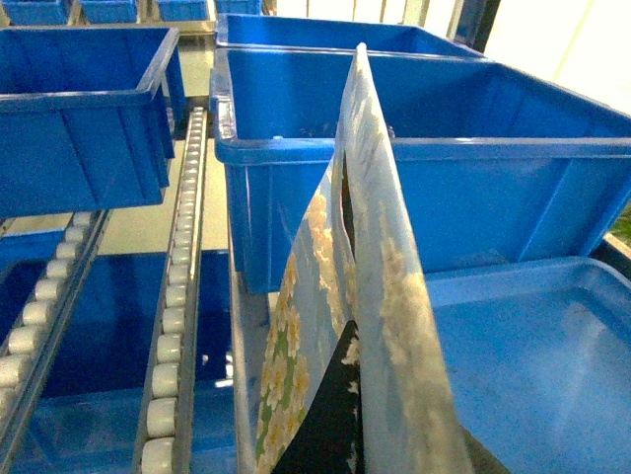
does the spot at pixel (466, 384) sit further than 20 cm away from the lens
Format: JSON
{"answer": true}
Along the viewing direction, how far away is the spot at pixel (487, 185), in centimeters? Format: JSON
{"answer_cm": 38}
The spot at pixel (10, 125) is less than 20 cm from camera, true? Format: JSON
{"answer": false}
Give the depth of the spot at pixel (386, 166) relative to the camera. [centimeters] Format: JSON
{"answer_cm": 9}
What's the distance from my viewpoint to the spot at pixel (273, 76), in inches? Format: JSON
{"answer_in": 23}
